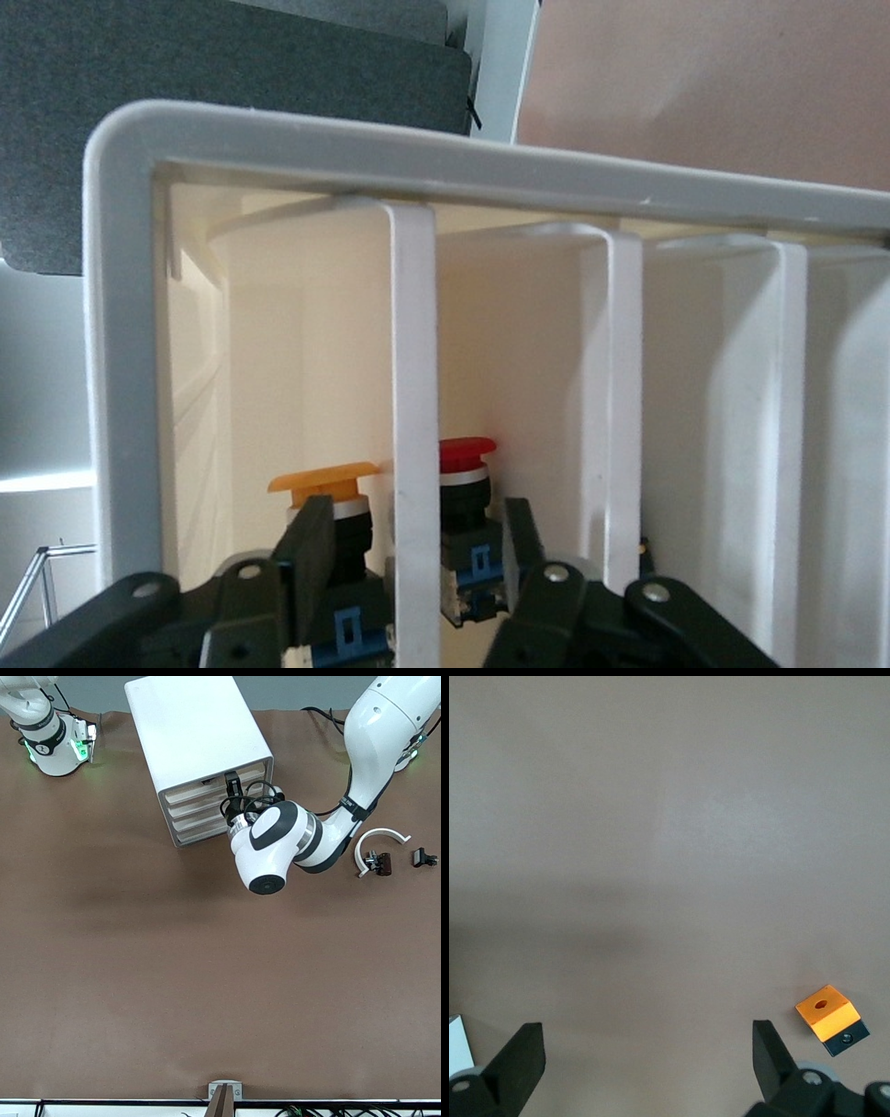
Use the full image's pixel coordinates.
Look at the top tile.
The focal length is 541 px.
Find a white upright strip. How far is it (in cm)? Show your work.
Location: (415, 349)
Edge pixels: (392, 436), (438, 435)
Span in the image = √((438 - 392)² + (436 - 435)²) = 46 px
Physical span ≈ 1.2 cm
Distance = focal length · physical span / span in the image = 541 · 1.2 / 46 = 14.1 cm
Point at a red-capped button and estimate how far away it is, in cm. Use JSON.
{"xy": [467, 452], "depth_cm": 24.2}
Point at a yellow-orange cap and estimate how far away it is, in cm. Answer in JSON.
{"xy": [323, 482], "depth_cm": 18.1}
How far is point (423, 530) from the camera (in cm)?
13.8
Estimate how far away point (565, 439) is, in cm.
18.8
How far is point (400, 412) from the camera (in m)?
0.134
